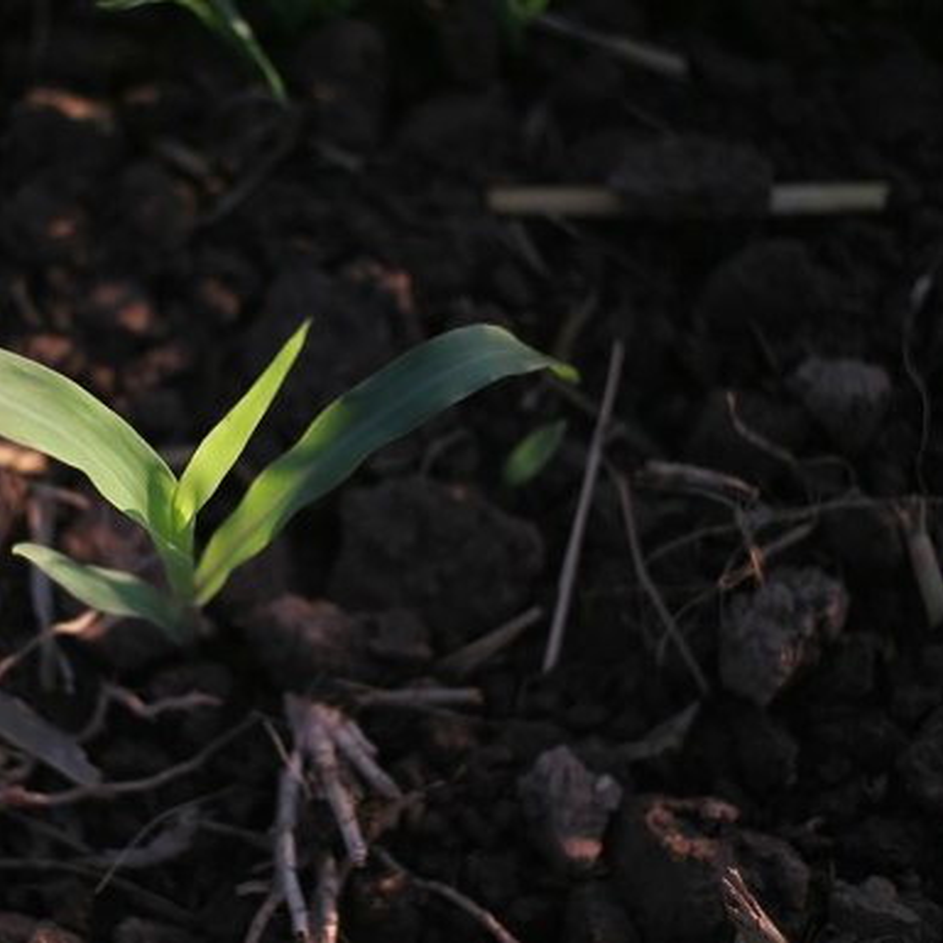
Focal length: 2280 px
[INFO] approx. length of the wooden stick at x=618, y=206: 7.1 centimetres
